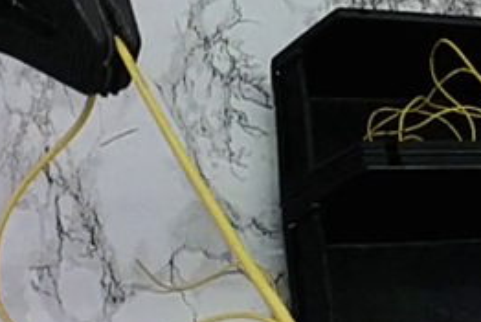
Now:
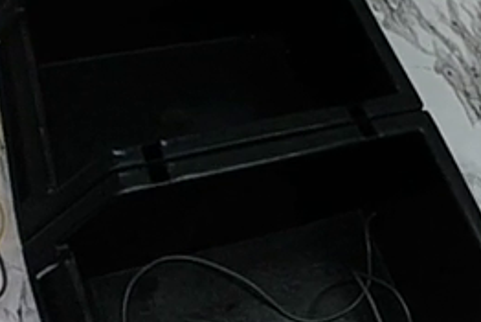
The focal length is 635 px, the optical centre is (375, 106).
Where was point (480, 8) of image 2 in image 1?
out of view
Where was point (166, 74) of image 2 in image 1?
[432, 268]
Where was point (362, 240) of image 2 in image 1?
out of view
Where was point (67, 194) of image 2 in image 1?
out of view
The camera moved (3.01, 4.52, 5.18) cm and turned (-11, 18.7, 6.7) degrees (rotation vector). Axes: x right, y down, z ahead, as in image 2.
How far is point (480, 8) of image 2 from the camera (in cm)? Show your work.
In image 1: out of view, so can't triangulate
Depth by eye ≈ 47.6 cm
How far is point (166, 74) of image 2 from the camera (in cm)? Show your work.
In image 1: (432, 268)
Lens distortion: too large to triangulate
Depth by eye ≈ 33.4 cm
